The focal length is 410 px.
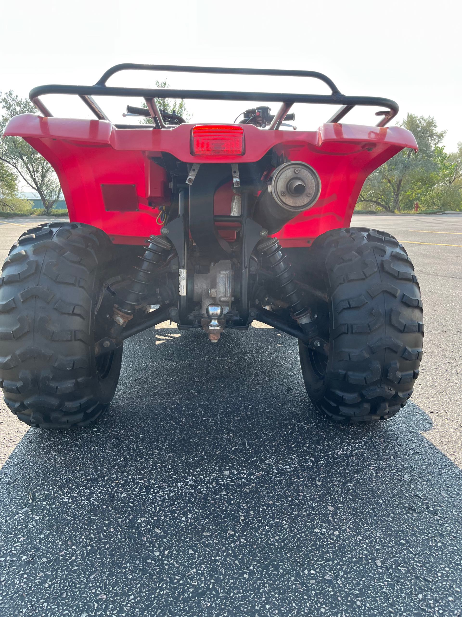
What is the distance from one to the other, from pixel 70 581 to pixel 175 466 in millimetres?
653

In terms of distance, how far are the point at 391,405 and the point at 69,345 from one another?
5.18 ft

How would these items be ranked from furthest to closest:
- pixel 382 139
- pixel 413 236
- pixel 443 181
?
pixel 443 181 > pixel 413 236 > pixel 382 139

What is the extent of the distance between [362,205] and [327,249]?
59.3 meters

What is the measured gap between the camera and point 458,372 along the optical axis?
306 centimetres

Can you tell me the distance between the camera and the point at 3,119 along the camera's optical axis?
3725 centimetres

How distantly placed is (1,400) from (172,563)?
69.7 inches

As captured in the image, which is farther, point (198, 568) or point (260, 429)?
point (260, 429)

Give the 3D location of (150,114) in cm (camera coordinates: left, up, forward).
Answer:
(49, 118, 248)

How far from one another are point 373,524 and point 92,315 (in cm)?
150

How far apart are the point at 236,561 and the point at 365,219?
23881mm

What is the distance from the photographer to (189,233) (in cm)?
208

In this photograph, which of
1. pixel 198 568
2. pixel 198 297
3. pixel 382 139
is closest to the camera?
pixel 198 568

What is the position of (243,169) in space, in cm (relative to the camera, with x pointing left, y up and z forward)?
(-6, 66, 194)

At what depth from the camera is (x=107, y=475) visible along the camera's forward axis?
1825mm

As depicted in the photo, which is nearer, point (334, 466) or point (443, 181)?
point (334, 466)

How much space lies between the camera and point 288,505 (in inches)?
65.1

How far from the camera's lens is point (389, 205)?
51875mm

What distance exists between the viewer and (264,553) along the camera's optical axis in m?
1.43

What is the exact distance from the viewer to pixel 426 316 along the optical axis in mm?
4531

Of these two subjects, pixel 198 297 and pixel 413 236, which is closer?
pixel 198 297

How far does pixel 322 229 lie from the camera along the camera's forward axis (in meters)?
2.69

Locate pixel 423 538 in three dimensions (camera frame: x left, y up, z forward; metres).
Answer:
(-0.71, -0.85, 1.50)
